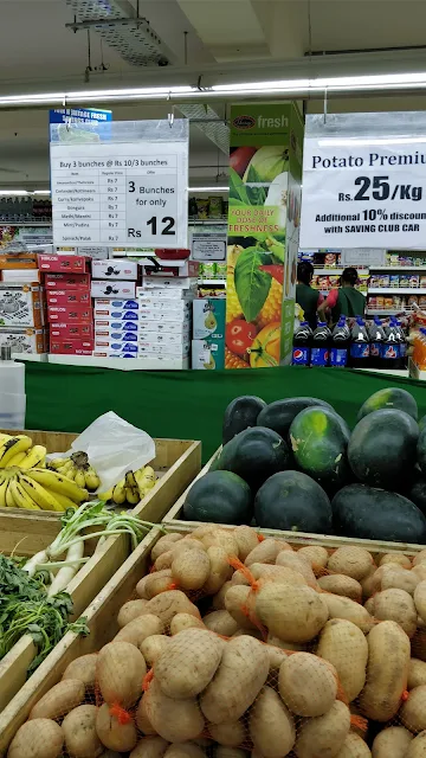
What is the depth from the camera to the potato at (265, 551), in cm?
125.9
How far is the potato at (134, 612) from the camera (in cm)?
114.6
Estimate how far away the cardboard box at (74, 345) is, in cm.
548.4
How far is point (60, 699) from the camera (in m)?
0.941
